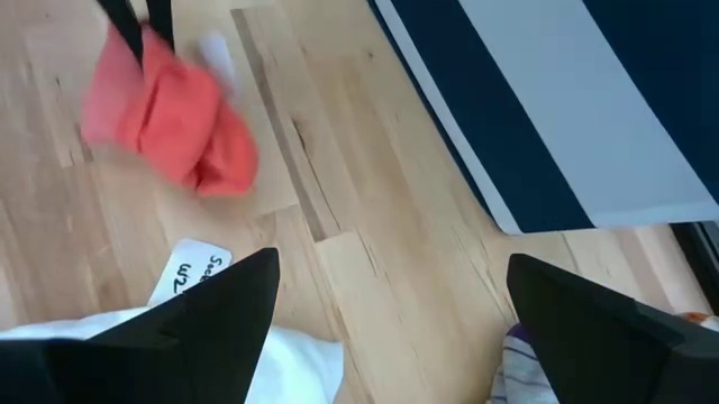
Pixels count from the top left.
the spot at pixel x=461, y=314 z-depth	11 inches.
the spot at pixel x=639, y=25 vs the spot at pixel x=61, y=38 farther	The spot at pixel x=61, y=38.
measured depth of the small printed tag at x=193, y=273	9 inches.
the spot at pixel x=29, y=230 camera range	8 inches.
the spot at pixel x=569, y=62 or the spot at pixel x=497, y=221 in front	The spot at pixel x=569, y=62.
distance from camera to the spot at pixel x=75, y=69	10 inches.
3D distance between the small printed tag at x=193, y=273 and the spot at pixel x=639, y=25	10 inches.
